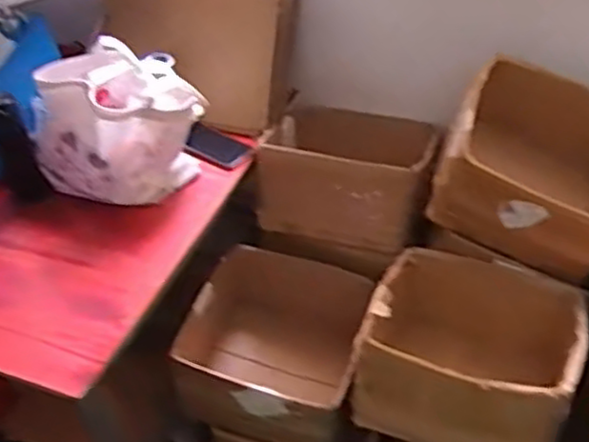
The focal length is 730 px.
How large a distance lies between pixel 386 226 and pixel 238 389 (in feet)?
1.353

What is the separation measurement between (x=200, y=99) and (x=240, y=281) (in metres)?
0.383

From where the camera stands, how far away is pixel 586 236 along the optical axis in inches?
46.89

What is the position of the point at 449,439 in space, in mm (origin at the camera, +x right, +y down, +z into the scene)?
(238, 336, 1115)

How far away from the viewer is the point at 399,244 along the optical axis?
140.0 cm

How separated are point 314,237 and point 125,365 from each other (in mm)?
474

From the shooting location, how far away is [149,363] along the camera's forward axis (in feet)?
4.936

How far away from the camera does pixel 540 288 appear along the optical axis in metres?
1.275

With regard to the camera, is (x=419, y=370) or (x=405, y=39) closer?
(x=419, y=370)

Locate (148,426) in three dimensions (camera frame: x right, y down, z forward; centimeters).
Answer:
(-30.3, 42.6, 151.8)

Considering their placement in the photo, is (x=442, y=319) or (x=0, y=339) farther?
(x=442, y=319)

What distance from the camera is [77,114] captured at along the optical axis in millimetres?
1248

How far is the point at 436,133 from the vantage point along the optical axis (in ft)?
4.930

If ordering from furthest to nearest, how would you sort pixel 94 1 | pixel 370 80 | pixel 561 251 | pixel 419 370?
1. pixel 370 80
2. pixel 94 1
3. pixel 561 251
4. pixel 419 370

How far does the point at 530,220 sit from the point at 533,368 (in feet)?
0.908

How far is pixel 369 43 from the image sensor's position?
1.572 metres

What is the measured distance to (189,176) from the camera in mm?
1406

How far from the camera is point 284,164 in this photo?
142.5 cm

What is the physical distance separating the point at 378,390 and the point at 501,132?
56.9 cm

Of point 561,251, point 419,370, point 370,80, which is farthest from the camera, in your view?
point 370,80

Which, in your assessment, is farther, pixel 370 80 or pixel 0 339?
pixel 370 80

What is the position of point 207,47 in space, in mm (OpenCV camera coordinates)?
(-179, -358, 1504)

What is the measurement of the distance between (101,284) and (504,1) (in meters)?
0.946
